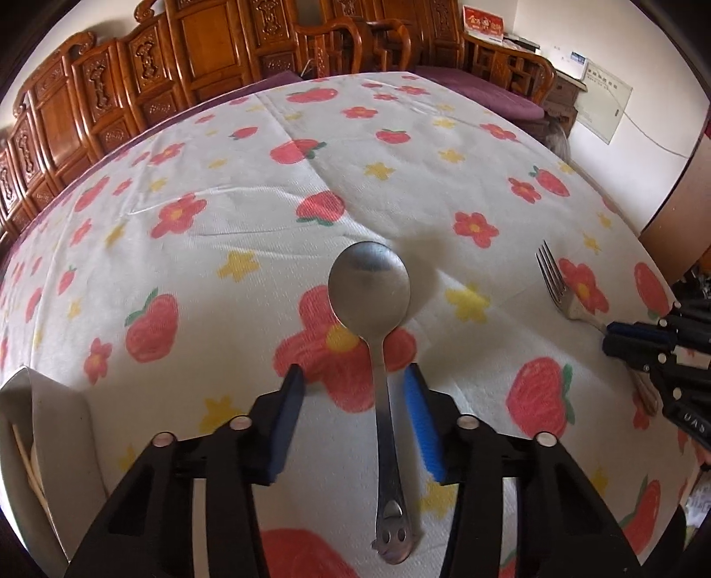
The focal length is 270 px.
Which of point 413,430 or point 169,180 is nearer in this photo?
point 413,430

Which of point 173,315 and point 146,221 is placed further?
point 146,221

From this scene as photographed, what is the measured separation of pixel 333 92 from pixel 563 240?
14.68 inches

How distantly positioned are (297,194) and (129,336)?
0.162m

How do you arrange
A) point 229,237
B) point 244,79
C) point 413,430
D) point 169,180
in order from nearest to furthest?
1. point 413,430
2. point 229,237
3. point 169,180
4. point 244,79

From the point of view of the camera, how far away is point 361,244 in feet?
0.482

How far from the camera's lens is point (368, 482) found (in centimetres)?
10.3

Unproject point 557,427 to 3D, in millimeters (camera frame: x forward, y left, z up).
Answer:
(109, -113, -70)

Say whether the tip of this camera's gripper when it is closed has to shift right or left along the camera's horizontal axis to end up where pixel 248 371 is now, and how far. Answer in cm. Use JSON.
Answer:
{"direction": "left", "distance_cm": 5.4}

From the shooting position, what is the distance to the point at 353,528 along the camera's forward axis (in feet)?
0.301

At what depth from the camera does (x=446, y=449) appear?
0.229 ft

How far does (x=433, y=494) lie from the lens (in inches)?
3.90

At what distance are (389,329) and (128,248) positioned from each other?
229 millimetres

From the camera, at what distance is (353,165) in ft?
0.701

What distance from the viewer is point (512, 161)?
234 millimetres

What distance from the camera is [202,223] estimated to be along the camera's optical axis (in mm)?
183

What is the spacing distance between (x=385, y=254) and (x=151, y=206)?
0.236 m

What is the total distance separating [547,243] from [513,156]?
140 millimetres

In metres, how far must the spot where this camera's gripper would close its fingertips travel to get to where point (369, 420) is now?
0.024

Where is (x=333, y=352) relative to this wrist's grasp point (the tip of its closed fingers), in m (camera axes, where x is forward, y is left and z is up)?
(0.004, 0.011, 0.010)

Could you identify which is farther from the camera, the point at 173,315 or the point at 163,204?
the point at 163,204

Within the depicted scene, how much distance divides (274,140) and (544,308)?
28.8 cm

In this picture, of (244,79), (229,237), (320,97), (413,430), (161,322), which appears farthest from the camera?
(244,79)

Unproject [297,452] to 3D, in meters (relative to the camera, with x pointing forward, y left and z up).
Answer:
(0.110, 0.026, -0.069)

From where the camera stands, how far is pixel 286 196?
0.194 meters

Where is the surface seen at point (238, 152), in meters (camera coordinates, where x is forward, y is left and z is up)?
(0.237, 0.122, 0.158)

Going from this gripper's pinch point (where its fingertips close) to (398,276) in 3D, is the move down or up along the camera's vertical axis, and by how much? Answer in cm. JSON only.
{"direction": "up", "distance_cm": 4.9}
